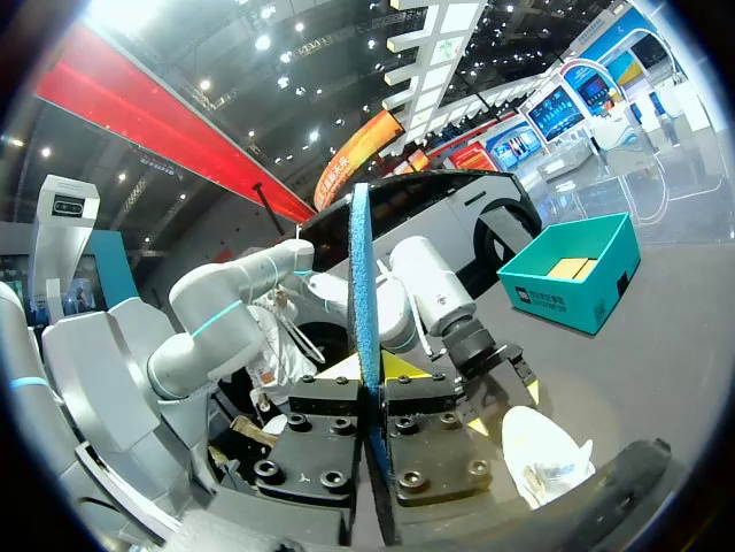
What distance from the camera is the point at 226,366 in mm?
335

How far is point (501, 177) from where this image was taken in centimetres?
269.2

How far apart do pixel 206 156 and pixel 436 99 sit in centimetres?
667.7

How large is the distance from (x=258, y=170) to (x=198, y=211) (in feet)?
7.320

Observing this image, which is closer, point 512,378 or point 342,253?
point 512,378

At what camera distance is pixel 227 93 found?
352.4 centimetres

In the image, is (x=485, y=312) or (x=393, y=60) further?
(x=393, y=60)

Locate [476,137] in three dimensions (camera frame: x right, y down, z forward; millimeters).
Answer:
(3388, -4196, 6717)

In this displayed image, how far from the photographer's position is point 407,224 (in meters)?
2.737

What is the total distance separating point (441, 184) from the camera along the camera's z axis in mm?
2771

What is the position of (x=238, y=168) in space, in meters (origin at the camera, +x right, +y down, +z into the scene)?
(-3.415, -2.454, 5.170)

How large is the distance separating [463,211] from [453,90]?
20.158ft

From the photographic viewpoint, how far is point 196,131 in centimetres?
358.3

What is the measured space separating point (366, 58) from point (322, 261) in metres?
5.159

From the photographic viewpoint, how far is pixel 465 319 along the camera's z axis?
36.2cm

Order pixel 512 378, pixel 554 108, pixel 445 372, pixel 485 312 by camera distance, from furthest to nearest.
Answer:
1. pixel 554 108
2. pixel 485 312
3. pixel 445 372
4. pixel 512 378

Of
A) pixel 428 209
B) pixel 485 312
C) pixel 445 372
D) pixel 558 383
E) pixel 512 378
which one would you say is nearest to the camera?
pixel 512 378

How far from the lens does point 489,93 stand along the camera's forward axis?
19.977 feet

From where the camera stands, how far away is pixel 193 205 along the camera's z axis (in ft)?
17.582

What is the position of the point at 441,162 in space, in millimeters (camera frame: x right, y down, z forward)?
(2105, -3141, 6817)

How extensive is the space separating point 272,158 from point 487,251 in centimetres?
619.9

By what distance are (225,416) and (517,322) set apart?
228.7 cm
